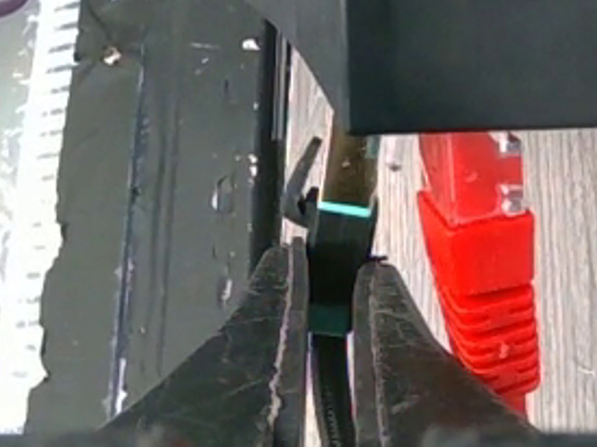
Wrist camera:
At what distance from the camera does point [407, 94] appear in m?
0.077m.

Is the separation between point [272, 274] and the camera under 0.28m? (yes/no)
Yes.

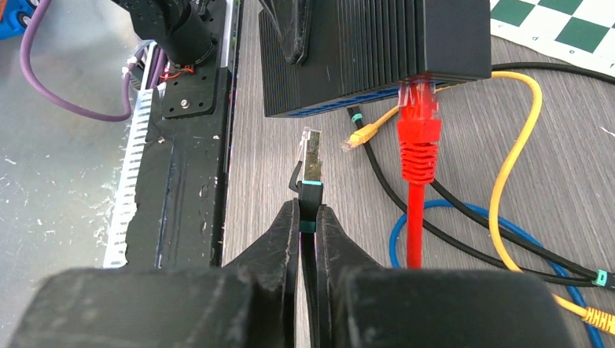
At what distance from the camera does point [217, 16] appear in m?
0.469m.

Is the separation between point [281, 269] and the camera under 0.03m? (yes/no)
No.

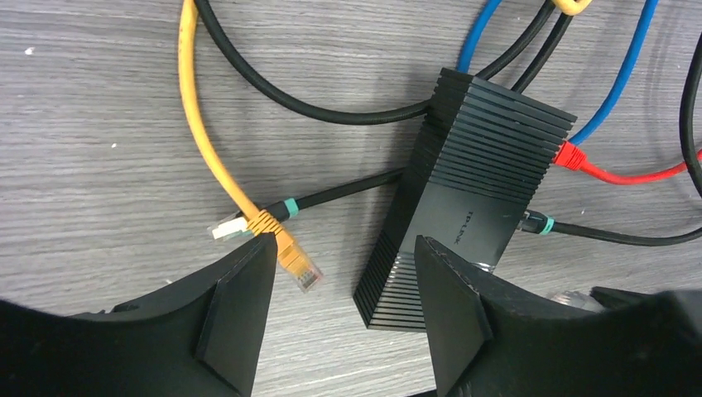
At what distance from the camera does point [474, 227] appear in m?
0.185m.

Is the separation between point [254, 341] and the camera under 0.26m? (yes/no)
Yes.

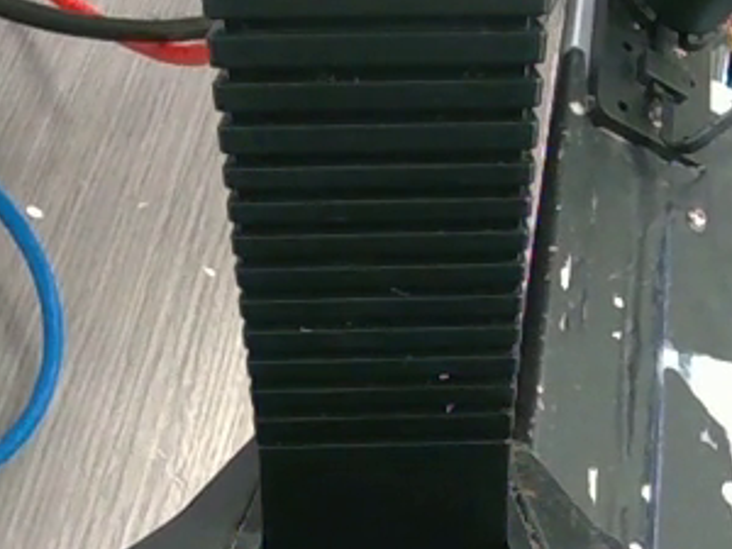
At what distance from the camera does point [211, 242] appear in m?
0.384m.

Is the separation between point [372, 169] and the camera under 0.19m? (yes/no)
Yes.

